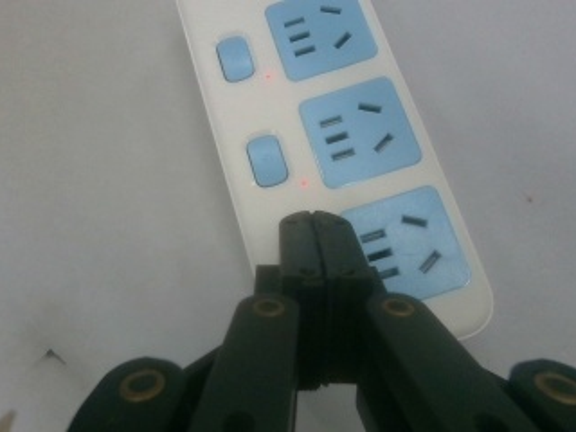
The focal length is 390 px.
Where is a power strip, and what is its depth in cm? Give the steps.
Pixel: (323, 143)
Edges: (235, 205), (424, 126)
Size in pixels = sqrt((424 - 235)^2 + (205 - 126)^2) = 205 px
True size ≈ 6.9 cm
Distance = focal length * true size / size in pixels = 390 * 6.9 / 205 = 13.1 cm
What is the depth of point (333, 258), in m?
0.081
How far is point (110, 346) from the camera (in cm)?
15.4
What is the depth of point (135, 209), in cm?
16.3
